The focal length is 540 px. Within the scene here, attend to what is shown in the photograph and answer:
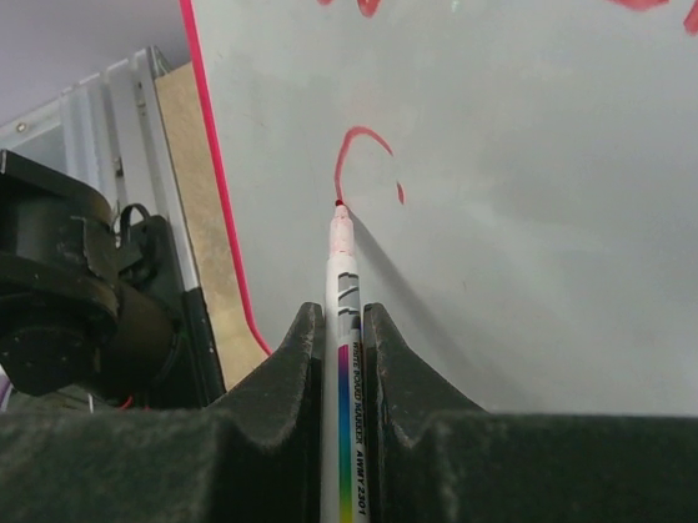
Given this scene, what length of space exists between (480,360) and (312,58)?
0.355 ft

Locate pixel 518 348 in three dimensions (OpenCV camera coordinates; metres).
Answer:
(0.051, 0.026, 0.164)

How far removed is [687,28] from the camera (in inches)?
3.70

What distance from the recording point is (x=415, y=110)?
0.143 meters

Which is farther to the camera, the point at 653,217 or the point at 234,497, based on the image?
the point at 653,217

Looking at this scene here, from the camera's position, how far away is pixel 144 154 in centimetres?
43.9

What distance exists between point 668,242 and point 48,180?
9.57 inches

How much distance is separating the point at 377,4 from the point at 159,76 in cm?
40.9

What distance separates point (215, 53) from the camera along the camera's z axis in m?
0.187

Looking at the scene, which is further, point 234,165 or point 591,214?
point 234,165

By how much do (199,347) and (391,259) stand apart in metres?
0.198

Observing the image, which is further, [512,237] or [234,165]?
[234,165]

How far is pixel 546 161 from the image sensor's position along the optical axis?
0.126 meters

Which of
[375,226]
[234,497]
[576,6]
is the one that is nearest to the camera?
[234,497]

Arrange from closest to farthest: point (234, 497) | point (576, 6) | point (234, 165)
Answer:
point (234, 497) → point (576, 6) → point (234, 165)

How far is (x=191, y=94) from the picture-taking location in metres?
0.458

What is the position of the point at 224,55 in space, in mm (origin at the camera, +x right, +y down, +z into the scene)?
(-43, -71, 185)

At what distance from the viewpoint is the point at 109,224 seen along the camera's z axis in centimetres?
26.9

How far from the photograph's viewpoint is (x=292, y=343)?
0.369 feet

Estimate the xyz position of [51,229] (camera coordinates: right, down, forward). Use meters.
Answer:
(-0.130, -0.014, 0.235)

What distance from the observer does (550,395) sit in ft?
0.538

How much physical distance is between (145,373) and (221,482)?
309 mm

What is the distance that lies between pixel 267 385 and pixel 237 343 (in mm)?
254
